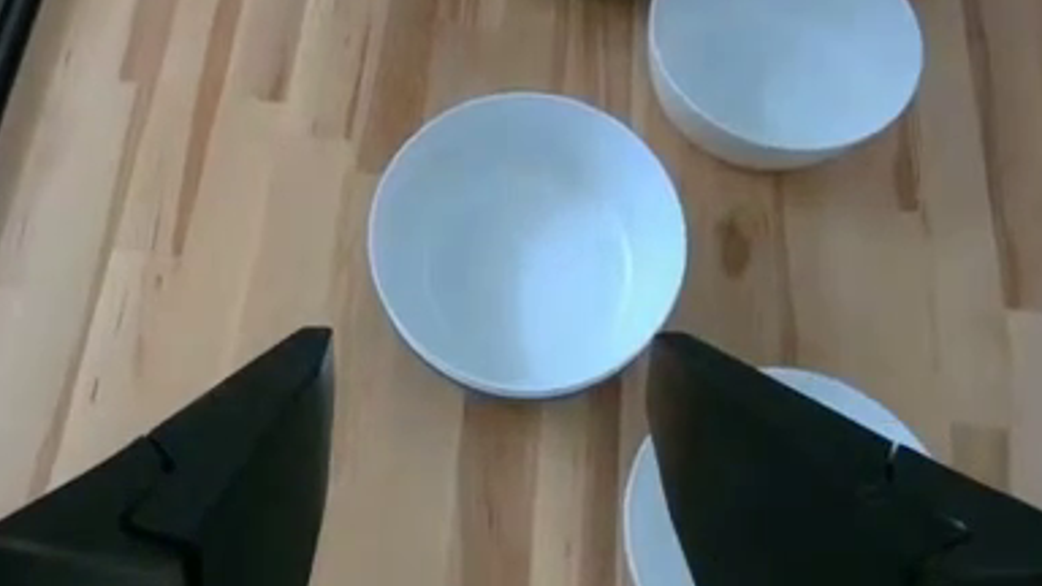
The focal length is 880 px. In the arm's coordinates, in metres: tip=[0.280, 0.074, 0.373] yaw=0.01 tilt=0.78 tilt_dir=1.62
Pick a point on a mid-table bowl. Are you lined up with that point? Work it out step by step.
Mid-table bowl: at (533, 242)
Going straight down, the gripper lands at: (477, 561)
Offset right in the image: about 0.037 m
Offset up in the image: about 0.170 m
Image right, in the arm's axes = (cos(yaw), sin(yaw)) = (cos(0.01), sin(0.01)) = (1.000, 0.010)
Image up, in the arm's axes = (-sin(yaw), cos(yaw)) = (-0.010, 1.000)
Move = offset right * image right + offset up * image up = 0.037 * (1.000, 0.010) + 0.170 * (-0.010, 1.000) = (0.035, 0.170) m
New position = tip + move = (0.280, 0.074) + (0.035, 0.170) = (0.315, 0.244) m
Length of the move = sqrt(0.035^2 + 0.170^2) = 0.174 m
Lined up (within 0.02 m)? 0.174 >= 0.02, so no
